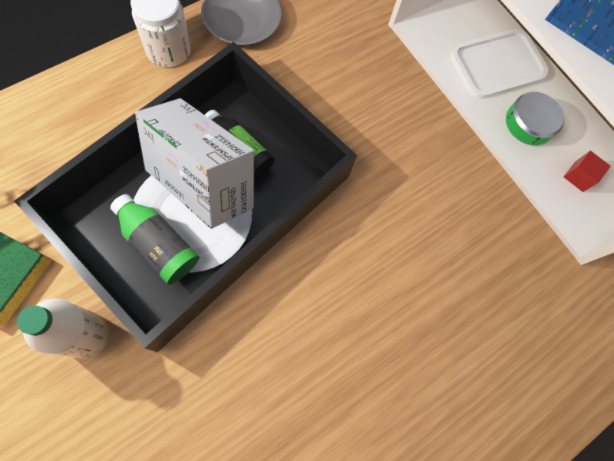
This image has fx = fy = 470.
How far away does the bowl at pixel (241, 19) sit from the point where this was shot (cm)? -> 81.7 centimeters
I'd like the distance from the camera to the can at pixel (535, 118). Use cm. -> 75.5 centimeters
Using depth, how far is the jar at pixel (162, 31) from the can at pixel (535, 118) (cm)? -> 59.2 centimeters
